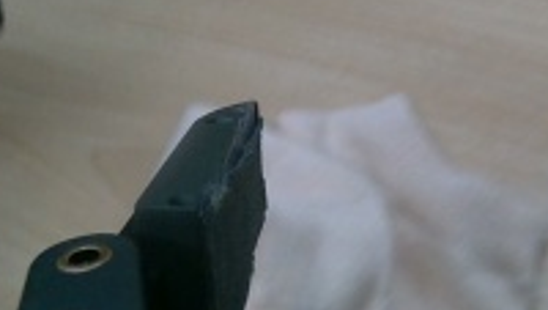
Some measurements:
Prompt: Let me know the depth of pixel column 173, row 308. I need it in mm. Number only.
Response: 75

Prompt: Pixel column 83, row 303 nearer to the lens than pixel column 511, row 80? (Y/N)
Response: Y

Prompt: Which one is closer up, pixel column 269, row 297 or pixel column 357, row 15?
Response: pixel column 269, row 297

